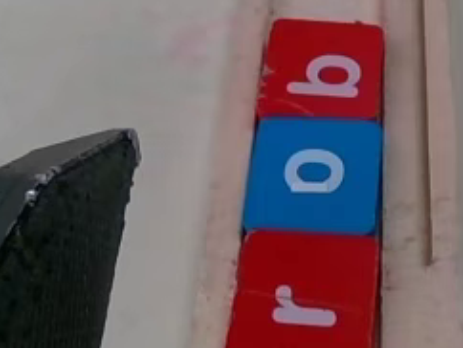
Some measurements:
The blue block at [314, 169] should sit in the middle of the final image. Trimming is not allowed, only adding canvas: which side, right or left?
right

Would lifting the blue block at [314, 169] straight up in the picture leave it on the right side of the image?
yes

